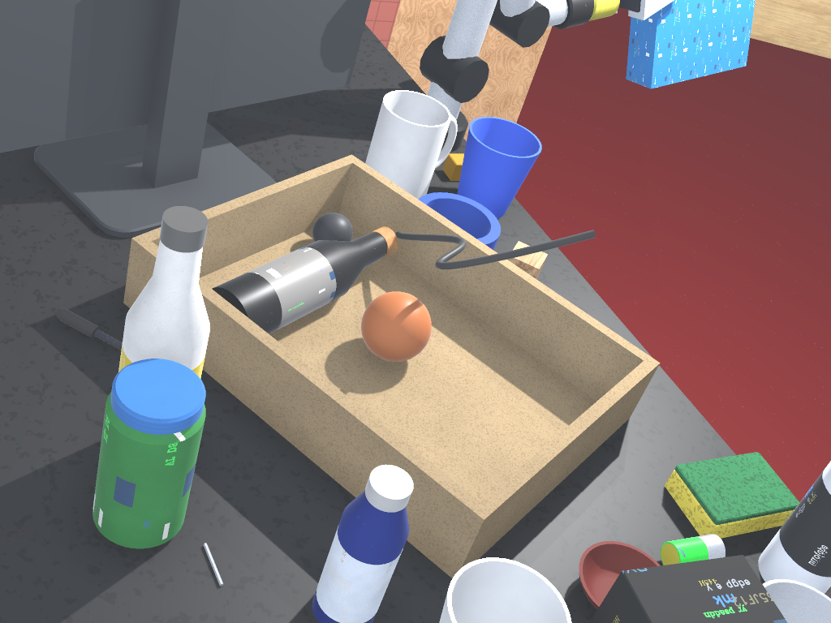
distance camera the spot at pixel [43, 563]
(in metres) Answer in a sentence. As far as I can tell, the spot at pixel [43, 563] is 0.736 m from the camera.
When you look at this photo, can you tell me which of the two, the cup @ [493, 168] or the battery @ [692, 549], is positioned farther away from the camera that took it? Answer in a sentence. For the cup @ [493, 168] versus the battery @ [692, 549], the deeper object is the cup.
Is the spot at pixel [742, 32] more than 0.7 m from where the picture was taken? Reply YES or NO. YES
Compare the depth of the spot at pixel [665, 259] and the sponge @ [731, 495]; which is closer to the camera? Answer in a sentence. For the spot at pixel [665, 259] versus the sponge @ [731, 495], closer to the camera is the sponge @ [731, 495].
